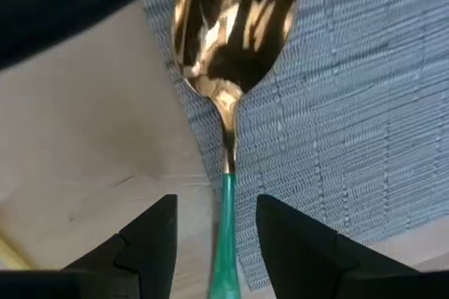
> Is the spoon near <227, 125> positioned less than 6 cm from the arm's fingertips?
yes
